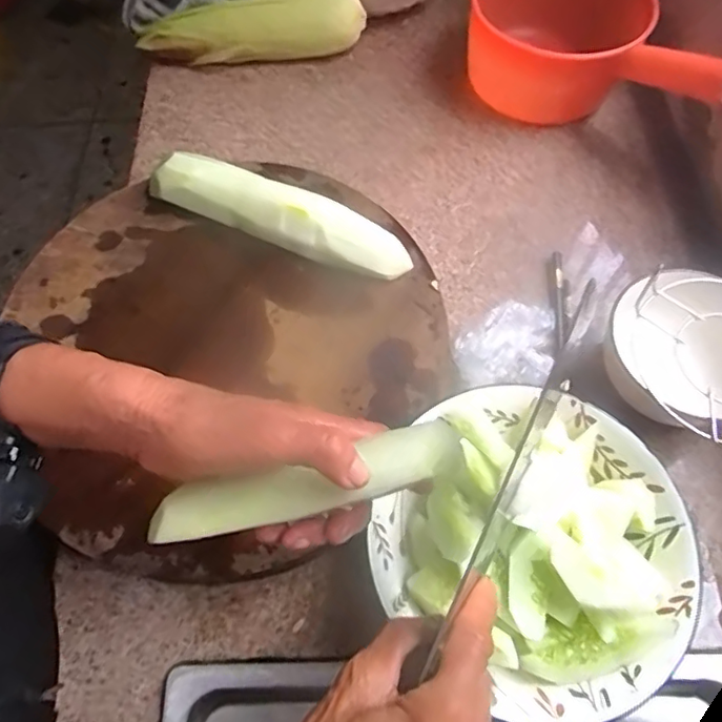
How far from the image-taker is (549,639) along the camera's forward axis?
1.211 feet

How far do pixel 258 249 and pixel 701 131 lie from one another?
0.468 m

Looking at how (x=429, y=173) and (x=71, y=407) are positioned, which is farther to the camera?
(x=429, y=173)

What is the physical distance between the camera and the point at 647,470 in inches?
15.99

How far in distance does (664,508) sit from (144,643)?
36.6 cm

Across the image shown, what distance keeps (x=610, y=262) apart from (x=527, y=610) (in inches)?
12.85

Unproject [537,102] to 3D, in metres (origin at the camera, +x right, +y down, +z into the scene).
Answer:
(0.176, -0.258, 0.584)

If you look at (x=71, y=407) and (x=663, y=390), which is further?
(x=663, y=390)

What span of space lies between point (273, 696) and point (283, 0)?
66.1 centimetres

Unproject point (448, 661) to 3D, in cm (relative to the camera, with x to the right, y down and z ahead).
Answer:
(3.7, 12.9, 26.1)

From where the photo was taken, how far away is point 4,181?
163.0 centimetres

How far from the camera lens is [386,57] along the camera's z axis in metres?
0.660

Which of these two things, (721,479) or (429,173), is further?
(429,173)

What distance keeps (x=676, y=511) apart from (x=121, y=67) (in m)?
1.999

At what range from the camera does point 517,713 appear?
349mm

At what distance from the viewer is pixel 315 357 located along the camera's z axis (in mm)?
470

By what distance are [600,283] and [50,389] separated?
449mm

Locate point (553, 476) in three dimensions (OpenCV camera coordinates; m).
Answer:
(0.125, 0.075, 0.391)

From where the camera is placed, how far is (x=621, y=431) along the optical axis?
41.3 centimetres

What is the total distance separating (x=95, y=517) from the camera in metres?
0.414

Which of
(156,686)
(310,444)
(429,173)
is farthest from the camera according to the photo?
(429,173)

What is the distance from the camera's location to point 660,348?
1.434 feet

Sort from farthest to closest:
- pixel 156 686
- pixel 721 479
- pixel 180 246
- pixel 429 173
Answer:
pixel 429 173, pixel 180 246, pixel 721 479, pixel 156 686
